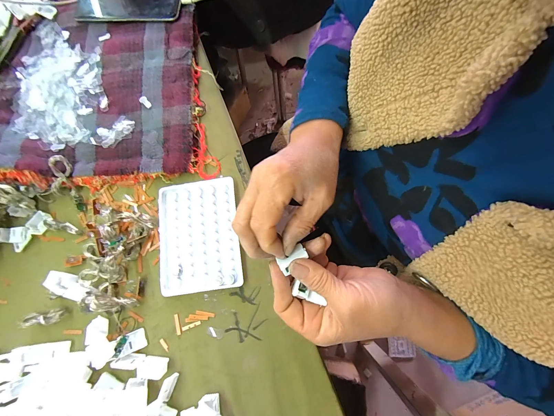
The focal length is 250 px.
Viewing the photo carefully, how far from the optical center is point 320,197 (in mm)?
208

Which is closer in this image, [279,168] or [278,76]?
[279,168]

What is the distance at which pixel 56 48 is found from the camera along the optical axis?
1.218 ft

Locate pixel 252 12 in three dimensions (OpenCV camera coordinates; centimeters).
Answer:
(-5.9, -47.7, 61.2)

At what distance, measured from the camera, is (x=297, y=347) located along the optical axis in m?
0.261

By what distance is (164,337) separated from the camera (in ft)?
0.905

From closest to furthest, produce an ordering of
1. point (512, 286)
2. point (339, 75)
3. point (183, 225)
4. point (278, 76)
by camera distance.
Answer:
point (512, 286) → point (339, 75) → point (183, 225) → point (278, 76)

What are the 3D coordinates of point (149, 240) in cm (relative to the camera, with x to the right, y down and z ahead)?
(-15.6, 3.9, 30.6)

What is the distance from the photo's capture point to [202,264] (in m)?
0.289

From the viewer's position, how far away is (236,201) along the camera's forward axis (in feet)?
1.019

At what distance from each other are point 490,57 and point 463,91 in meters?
0.018

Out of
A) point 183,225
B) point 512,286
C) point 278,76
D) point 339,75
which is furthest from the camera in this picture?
point 278,76

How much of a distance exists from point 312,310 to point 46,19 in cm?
56.7

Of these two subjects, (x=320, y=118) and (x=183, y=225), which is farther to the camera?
(x=183, y=225)

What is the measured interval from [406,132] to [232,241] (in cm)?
21.0

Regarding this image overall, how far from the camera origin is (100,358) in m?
0.268

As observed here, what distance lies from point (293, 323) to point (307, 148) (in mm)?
152

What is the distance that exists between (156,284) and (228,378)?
130 mm

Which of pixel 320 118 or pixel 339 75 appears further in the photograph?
pixel 339 75

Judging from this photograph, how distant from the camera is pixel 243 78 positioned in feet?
4.118

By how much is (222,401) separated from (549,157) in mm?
335

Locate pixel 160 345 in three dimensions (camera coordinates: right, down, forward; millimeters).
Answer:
(-127, 150, 274)

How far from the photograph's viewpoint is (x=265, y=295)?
0.913 ft
